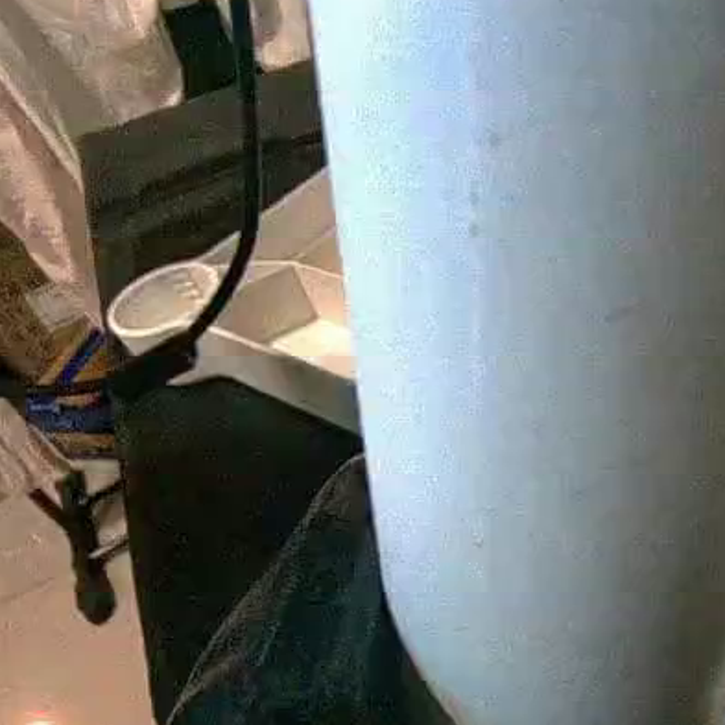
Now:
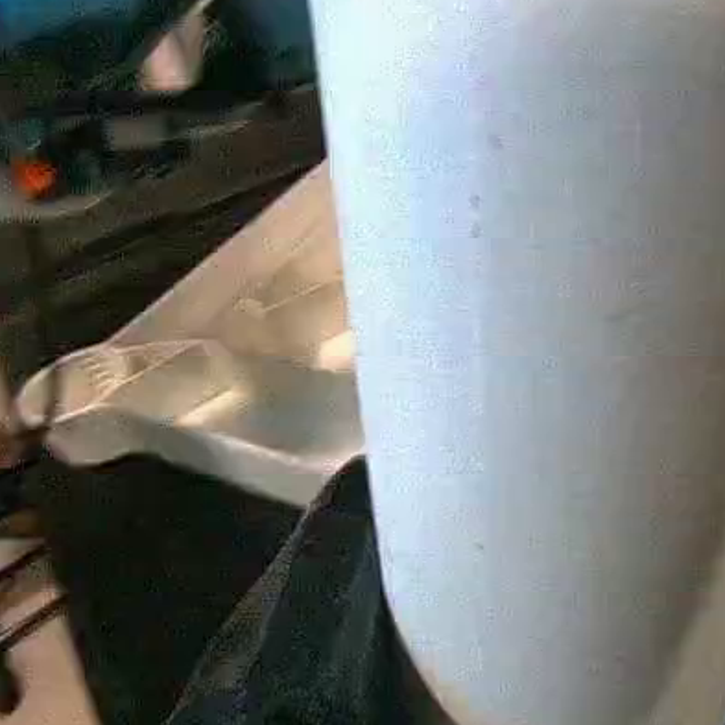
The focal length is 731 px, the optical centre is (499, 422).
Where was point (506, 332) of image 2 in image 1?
moved
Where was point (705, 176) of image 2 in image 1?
moved
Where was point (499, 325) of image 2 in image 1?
moved
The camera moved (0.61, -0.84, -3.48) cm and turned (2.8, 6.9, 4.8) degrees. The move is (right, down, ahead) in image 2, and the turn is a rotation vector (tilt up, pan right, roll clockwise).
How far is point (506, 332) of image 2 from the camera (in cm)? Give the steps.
Same point in image 1: it moved, so can't triangulate
Depth ≈ 5.1 cm
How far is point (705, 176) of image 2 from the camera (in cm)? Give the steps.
Same point in image 1: it moved, so can't triangulate
Depth ≈ 4.5 cm
